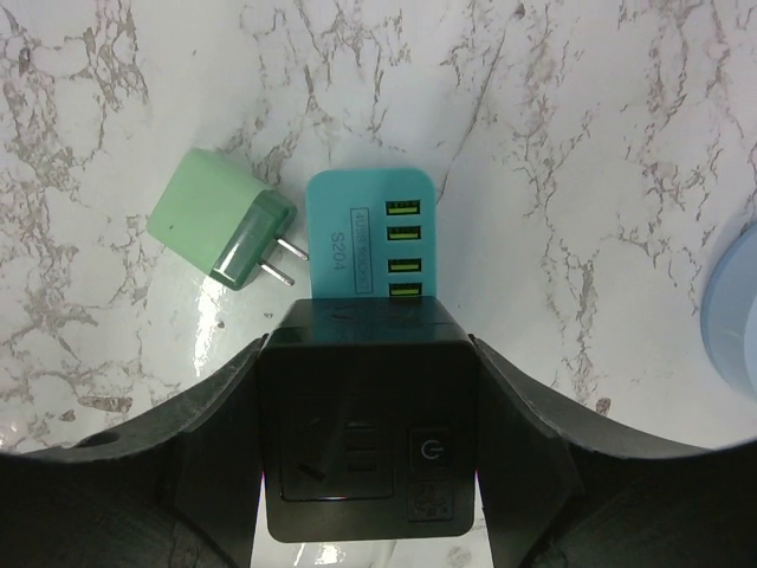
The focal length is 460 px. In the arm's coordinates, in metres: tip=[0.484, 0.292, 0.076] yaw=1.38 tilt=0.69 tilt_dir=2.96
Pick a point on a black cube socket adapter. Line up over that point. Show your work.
Black cube socket adapter: at (369, 381)
Where the gripper would land: (370, 349)
Gap right in the image: about 0.000 m
Gap up in the image: about 0.000 m
Image right, in the arm's axes = (cos(yaw), sin(yaw)) = (cos(1.38), sin(1.38)) = (0.190, 0.982)
Image up, in the arm's axes = (-sin(yaw), cos(yaw)) = (-0.982, 0.190)
Move = gap right * image right + gap up * image up = 0.000 * (0.190, 0.982) + 0.000 * (-0.982, 0.190) = (0.000, 0.000) m
Goal = tip + move = (0.484, 0.292) + (0.000, 0.000) = (0.484, 0.292) m
Distance to move = sqrt(0.000^2 + 0.000^2) = 0.000 m
Lined up to begin with (within 0.02 m)? 0.000 < 0.02, so yes
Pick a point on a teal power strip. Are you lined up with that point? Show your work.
Teal power strip: at (371, 218)
Where the gripper would land: (370, 349)
Gap right in the image: about 0.000 m
Gap up in the image: about 0.041 m
Image right, in the arm's axes = (cos(yaw), sin(yaw)) = (cos(1.38), sin(1.38)) = (0.190, 0.982)
Image up, in the arm's axes = (-sin(yaw), cos(yaw)) = (-0.982, 0.190)
Move = gap right * image right + gap up * image up = 0.000 * (0.190, 0.982) + 0.041 * (-0.982, 0.190) = (-0.040, 0.008) m
Goal = tip + move = (0.484, 0.292) + (-0.040, 0.008) = (0.444, 0.300) m
Distance to move = sqrt((-0.040)^2 + 0.008^2) = 0.041 m
Lined up (within 0.02 m)? 0.041 >= 0.02, so no
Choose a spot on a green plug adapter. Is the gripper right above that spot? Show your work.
Green plug adapter: at (219, 218)
Where the gripper would land: (370, 349)
Gap right in the image: about -0.058 m
Gap up in the image: about 0.041 m
Image right, in the arm's axes = (cos(yaw), sin(yaw)) = (cos(1.38), sin(1.38)) = (0.190, 0.982)
Image up, in the arm's axes = (-sin(yaw), cos(yaw)) = (-0.982, 0.190)
Move = gap right * image right + gap up * image up = -0.058 * (0.190, 0.982) + 0.041 * (-0.982, 0.190) = (-0.051, -0.049) m
Goal = tip + move = (0.484, 0.292) + (-0.051, -0.049) = (0.433, 0.243) m
Distance to move = sqrt((-0.051)^2 + (-0.049)^2) = 0.071 m
Lined up (within 0.02 m)? 0.071 >= 0.02, so no
